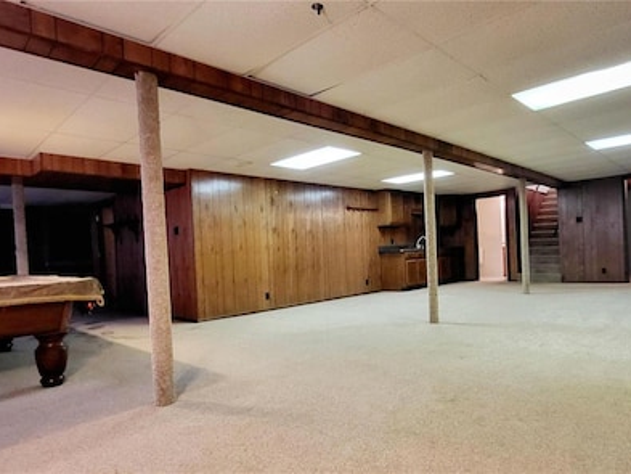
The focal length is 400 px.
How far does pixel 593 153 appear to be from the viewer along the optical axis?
226 inches

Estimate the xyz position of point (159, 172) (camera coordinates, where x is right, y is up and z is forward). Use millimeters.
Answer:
(-1014, 430, 2875)

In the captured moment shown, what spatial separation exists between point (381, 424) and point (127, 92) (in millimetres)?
3073

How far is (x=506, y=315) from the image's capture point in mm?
5022

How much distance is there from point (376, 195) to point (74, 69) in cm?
689

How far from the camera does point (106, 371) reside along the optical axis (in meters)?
3.85

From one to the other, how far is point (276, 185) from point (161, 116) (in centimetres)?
351

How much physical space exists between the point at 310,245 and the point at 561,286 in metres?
5.27

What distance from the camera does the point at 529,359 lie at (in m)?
3.10

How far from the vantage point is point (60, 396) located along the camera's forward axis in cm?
328

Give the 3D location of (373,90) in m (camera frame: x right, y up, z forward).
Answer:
(0.51, 1.24, 3.38)

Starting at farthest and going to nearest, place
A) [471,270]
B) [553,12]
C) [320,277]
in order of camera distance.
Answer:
1. [471,270]
2. [320,277]
3. [553,12]

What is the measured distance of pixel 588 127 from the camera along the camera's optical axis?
4375 millimetres

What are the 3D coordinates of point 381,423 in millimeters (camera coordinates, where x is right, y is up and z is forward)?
(376, -1033, 2205)

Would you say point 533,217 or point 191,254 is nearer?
point 191,254

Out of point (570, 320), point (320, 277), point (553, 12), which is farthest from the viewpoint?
point (320, 277)

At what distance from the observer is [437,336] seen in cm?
412

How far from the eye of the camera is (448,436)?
6.48 ft

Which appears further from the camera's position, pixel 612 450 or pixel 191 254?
pixel 191 254

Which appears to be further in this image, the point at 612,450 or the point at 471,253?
the point at 471,253

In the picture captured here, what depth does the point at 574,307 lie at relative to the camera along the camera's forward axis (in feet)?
17.3

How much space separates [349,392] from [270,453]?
2.75 feet

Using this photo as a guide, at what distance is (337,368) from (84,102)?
3009 millimetres
